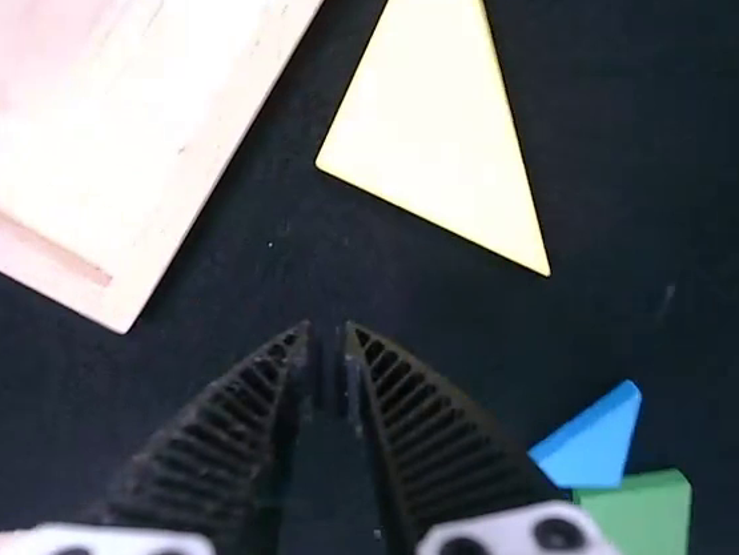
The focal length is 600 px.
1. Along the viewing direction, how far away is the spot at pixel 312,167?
15.7 cm
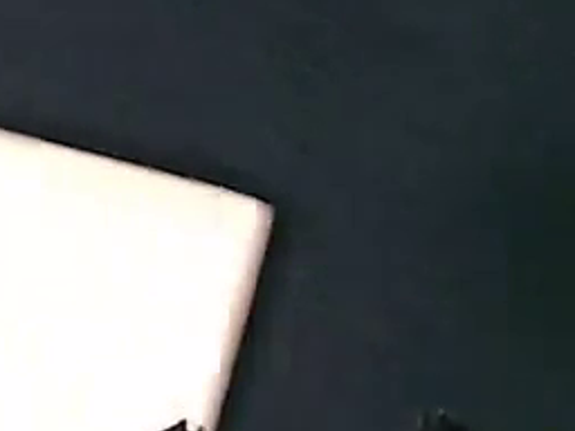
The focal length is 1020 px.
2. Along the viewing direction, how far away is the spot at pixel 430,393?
19.4 cm
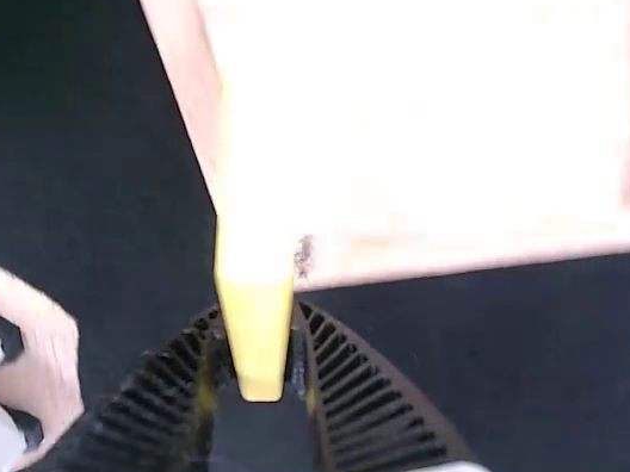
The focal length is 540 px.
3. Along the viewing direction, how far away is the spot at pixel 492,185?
15.8 cm
